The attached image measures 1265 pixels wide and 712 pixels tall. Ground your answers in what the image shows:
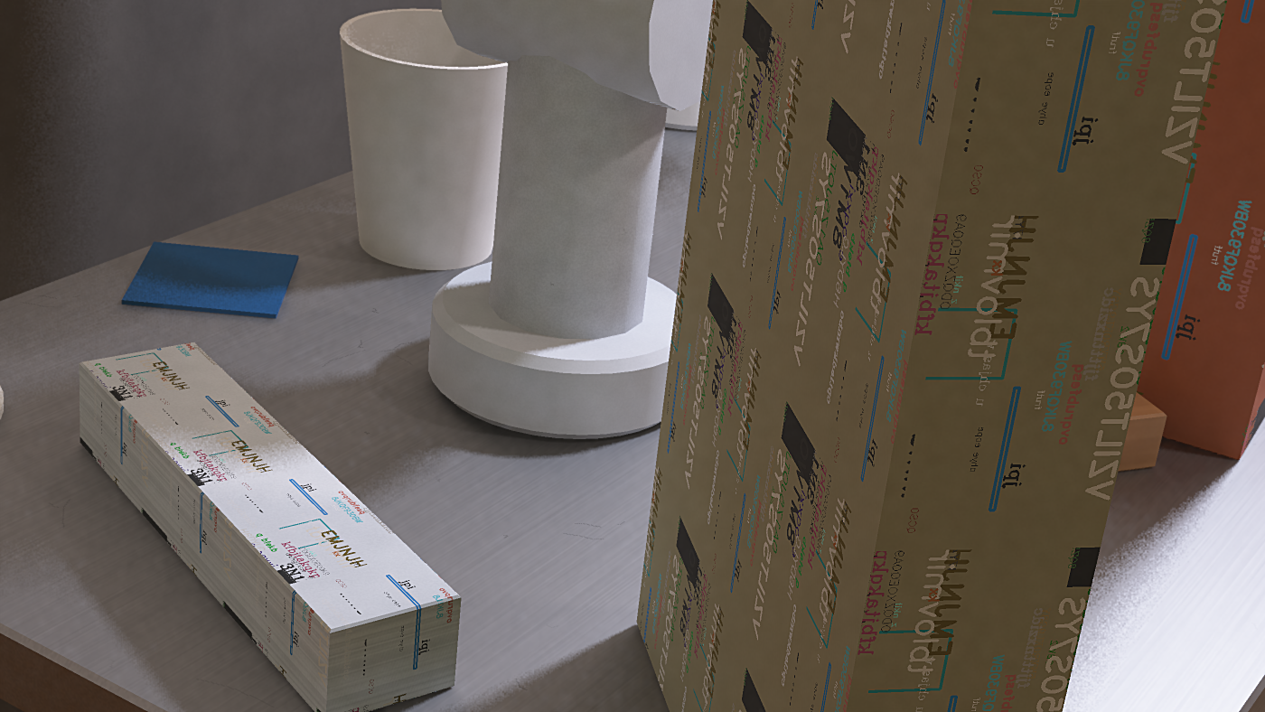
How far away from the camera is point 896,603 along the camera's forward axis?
48.2 centimetres

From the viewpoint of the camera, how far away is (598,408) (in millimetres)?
817

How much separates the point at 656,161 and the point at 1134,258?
14.94 inches

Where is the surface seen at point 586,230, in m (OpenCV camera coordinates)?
(-0.018, -0.049, 0.807)

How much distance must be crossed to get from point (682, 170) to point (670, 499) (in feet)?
1.58

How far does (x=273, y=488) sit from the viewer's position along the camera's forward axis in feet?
2.28

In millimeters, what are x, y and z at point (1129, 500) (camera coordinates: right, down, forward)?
(199, 58, 827)

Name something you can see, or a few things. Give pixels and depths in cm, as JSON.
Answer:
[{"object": "box", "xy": [270, 531], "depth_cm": 67.0}]

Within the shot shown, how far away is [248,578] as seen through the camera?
667 millimetres

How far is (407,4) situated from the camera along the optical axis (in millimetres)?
1605

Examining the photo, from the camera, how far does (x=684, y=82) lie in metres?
0.78

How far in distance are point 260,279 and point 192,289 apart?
32mm

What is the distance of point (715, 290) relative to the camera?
0.61 m

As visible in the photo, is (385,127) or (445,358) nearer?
(445,358)

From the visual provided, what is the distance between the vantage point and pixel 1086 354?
18.20 inches

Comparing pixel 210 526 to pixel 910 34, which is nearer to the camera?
pixel 910 34

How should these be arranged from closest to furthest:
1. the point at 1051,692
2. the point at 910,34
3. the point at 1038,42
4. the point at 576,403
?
the point at 1038,42, the point at 910,34, the point at 1051,692, the point at 576,403

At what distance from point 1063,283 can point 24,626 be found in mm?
377
